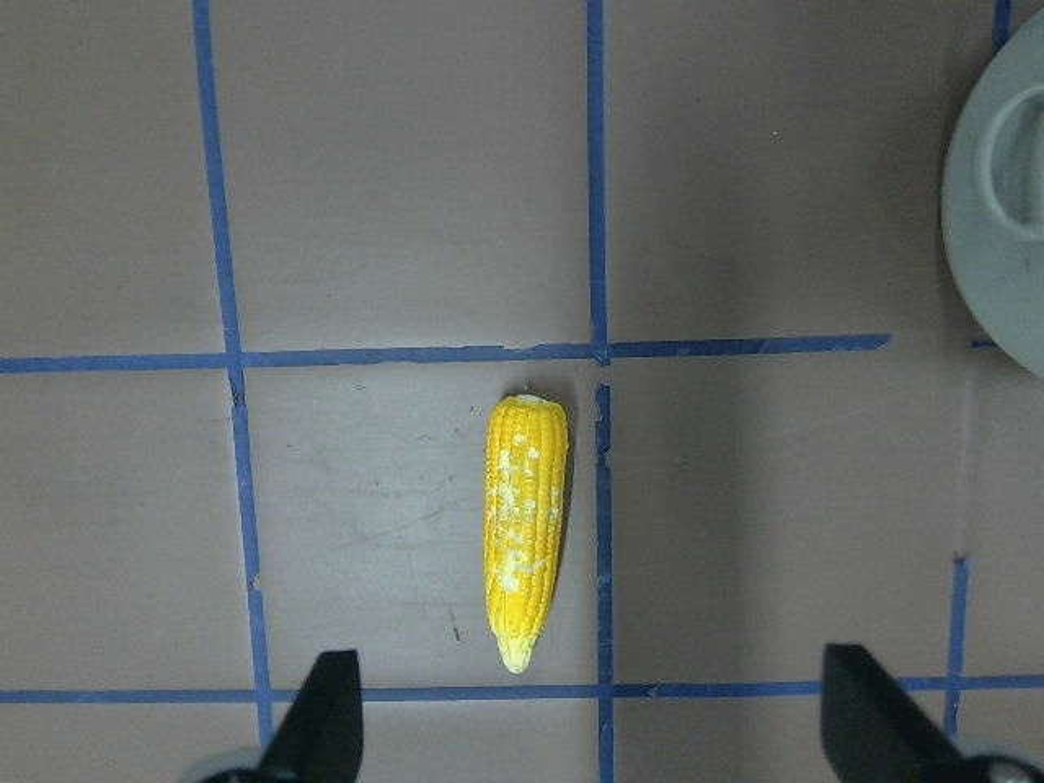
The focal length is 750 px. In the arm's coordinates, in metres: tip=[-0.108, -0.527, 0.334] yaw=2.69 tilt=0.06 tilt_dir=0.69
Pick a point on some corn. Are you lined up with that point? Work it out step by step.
Corn: pixel (527, 444)
Where the gripper would land: (558, 411)
Error right in the image ≈ -0.018 m
Error up in the image ≈ -0.018 m
Image right, in the arm's axes = (cos(yaw), sin(yaw)) = (cos(2.69), sin(2.69)) = (-0.900, 0.436)
Image up, in the arm's axes = (-sin(yaw), cos(yaw)) = (-0.436, -0.900)
Move = error right × image right + error up × image up = -0.018 × (-0.900, 0.436) + (-0.018) × (-0.436, -0.900) = (0.024, 0.008) m
Goal = tip + move = (-0.108, -0.527) + (0.024, 0.008) = (-0.084, -0.519) m
Distance to move = √(0.024² + 0.008²) = 0.025 m
Lined up (within 0.02 m)? 0.025 ≥ 0.02, so no
